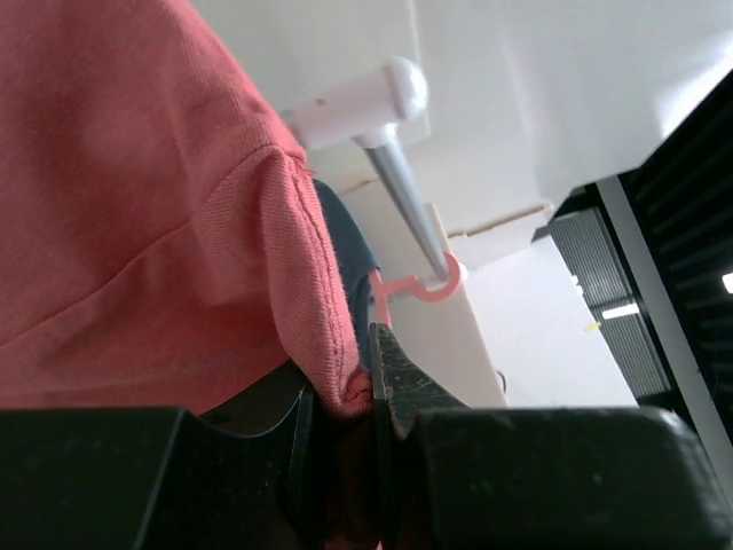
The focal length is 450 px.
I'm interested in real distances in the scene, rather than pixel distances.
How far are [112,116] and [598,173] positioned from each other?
1.502 m

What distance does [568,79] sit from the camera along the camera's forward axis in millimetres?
798

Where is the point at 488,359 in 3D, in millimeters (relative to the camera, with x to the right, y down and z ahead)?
(204, 134, 770)

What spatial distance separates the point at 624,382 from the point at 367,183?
63.97 inches

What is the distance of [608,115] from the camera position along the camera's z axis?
39.00 inches

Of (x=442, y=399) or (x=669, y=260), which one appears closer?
(x=442, y=399)

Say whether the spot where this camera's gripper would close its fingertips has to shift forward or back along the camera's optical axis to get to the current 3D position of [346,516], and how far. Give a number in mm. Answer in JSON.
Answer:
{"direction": "back", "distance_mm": 43}

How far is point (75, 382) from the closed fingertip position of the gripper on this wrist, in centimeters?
11.1

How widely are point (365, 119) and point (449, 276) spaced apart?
440 millimetres

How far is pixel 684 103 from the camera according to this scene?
41.30 inches

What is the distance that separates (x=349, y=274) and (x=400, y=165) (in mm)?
397

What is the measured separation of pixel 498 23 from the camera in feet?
1.971

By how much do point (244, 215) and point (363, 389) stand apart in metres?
0.058

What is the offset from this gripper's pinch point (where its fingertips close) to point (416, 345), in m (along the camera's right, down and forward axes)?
(0.088, 0.097, 0.648)

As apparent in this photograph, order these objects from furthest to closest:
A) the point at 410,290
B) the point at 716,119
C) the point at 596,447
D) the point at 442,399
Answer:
the point at 716,119, the point at 410,290, the point at 442,399, the point at 596,447

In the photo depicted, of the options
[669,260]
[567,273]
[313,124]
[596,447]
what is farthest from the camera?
[669,260]

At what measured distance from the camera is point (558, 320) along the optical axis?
78.43 inches

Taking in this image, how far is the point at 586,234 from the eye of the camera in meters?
3.771

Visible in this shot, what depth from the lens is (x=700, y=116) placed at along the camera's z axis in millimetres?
2512

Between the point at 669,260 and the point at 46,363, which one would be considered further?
the point at 669,260

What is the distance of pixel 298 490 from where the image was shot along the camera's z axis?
70 millimetres

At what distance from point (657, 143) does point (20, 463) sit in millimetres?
1557

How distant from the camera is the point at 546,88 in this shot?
80.5 cm

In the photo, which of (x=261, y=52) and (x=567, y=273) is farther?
(x=567, y=273)

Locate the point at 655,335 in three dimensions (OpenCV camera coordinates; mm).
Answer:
(2237, 420, 3475)

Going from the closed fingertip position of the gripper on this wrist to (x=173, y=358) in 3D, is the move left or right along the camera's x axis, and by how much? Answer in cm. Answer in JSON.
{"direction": "left", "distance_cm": 6.5}

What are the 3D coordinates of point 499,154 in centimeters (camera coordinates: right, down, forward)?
(29.9, -29.2, 102.6)
